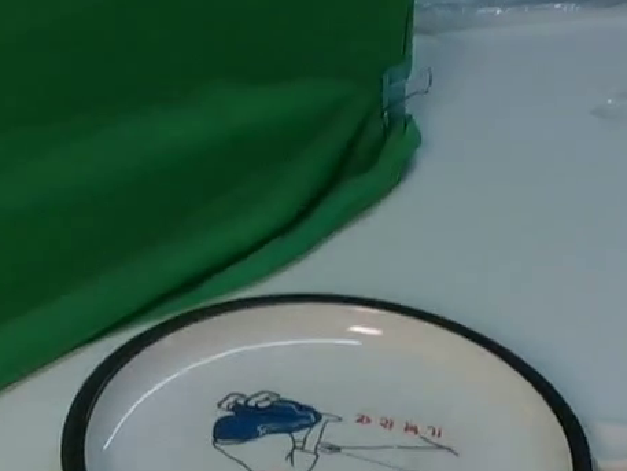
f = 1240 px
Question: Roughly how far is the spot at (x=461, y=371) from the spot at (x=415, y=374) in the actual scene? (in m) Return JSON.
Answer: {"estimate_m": 0.019}

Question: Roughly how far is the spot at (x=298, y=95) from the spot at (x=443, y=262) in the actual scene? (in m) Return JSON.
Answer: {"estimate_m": 0.110}

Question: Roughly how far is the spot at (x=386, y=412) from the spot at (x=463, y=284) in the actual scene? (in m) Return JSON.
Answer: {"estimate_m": 0.121}

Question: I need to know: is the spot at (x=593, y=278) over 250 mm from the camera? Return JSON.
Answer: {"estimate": true}

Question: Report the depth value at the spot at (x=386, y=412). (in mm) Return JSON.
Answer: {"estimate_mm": 495}

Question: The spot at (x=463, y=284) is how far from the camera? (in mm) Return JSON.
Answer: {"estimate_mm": 598}

